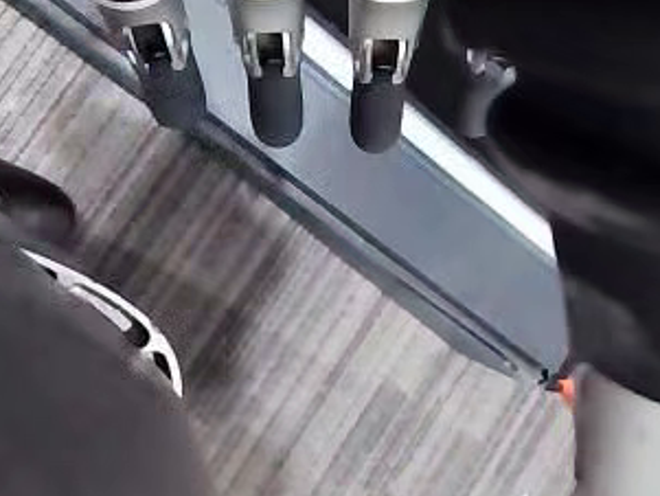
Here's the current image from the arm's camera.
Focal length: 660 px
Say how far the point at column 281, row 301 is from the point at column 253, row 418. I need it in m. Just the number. 0.113
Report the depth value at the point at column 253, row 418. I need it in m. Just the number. 0.621
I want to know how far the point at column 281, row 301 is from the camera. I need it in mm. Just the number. 627
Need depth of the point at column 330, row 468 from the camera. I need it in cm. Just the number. 64.1
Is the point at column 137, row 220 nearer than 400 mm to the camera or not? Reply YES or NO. NO
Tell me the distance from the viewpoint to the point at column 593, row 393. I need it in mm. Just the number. 85
